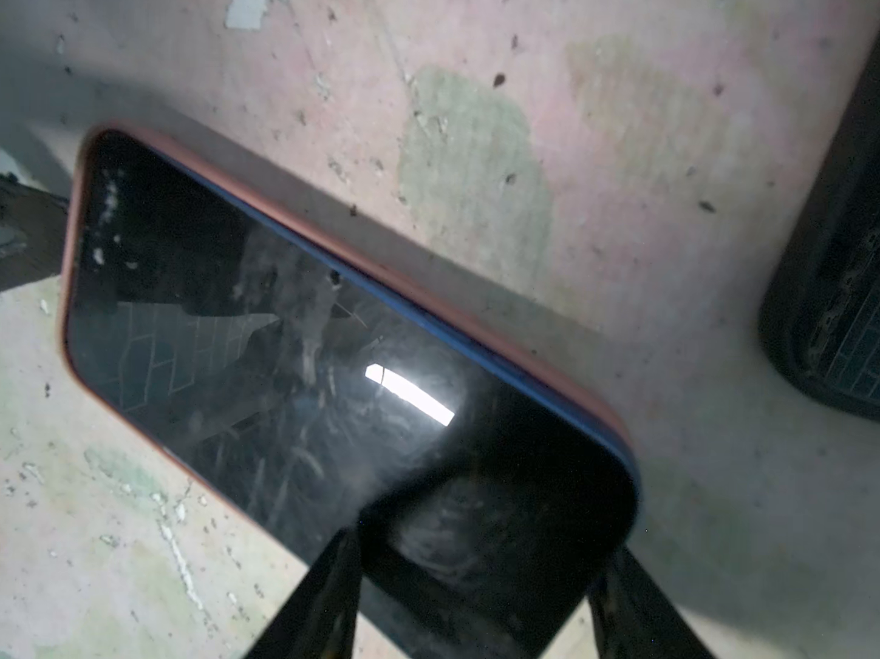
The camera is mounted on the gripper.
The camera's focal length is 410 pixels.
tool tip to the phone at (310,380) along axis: 0.013m
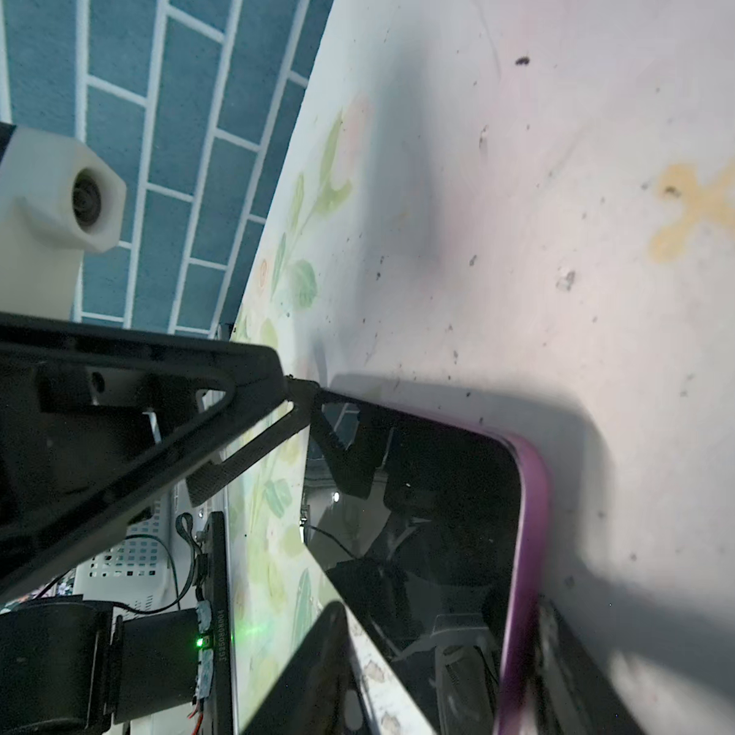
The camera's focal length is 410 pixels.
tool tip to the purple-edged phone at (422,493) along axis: 0.032m
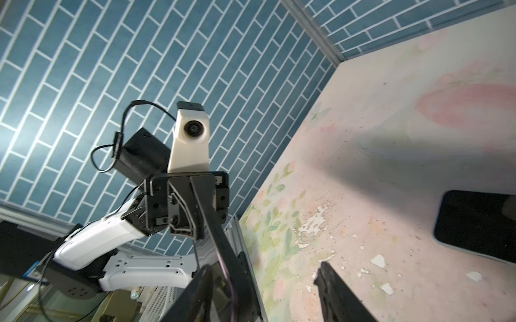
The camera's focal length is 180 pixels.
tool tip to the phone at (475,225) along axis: 0.099m
